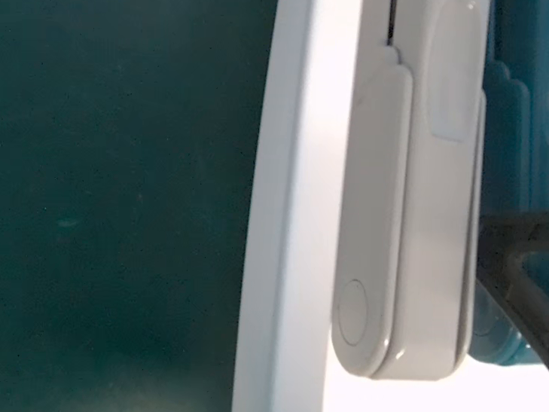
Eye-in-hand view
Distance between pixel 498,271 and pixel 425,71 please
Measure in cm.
approx 5.1 centimetres
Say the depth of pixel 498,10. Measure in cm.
About 13.3 centimetres from the camera.
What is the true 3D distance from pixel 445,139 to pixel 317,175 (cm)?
Around 6.2 centimetres.
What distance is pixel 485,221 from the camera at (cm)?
It's 13.1 centimetres away.
